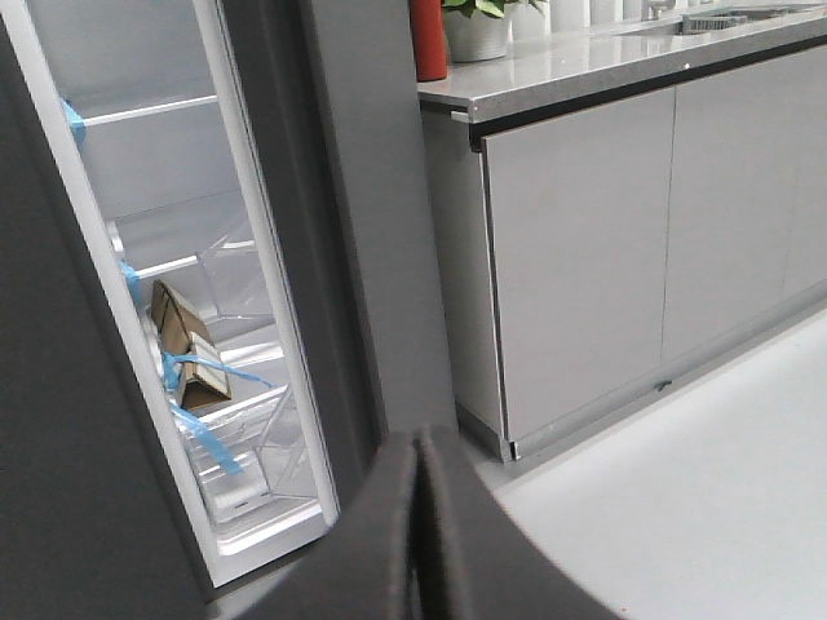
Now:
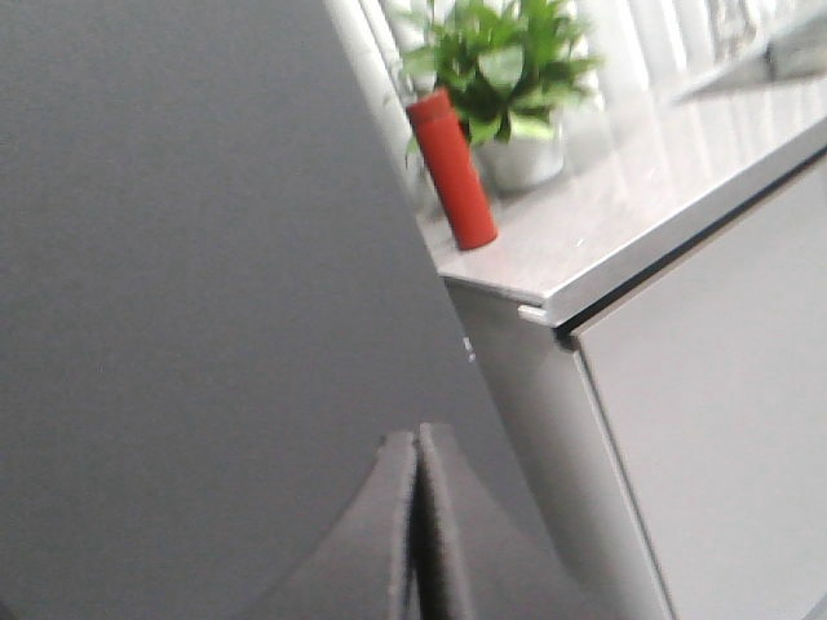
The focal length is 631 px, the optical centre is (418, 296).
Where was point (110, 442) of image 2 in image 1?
out of view
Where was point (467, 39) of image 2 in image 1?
out of view
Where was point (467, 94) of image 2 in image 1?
out of view
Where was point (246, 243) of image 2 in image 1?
out of view
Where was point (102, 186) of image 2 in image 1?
out of view
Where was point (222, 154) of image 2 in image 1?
out of view
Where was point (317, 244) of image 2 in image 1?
out of view
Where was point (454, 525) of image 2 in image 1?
on the gripper
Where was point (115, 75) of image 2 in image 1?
out of view
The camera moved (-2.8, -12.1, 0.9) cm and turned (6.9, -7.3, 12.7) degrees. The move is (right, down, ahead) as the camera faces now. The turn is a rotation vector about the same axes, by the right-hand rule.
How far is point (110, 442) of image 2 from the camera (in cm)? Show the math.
Same point in image 1: out of view, so can't triangulate
Depth by eye: about 40.7 cm
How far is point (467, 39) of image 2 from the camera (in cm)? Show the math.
Same point in image 1: out of view, so can't triangulate
Depth by eye: about 110.8 cm
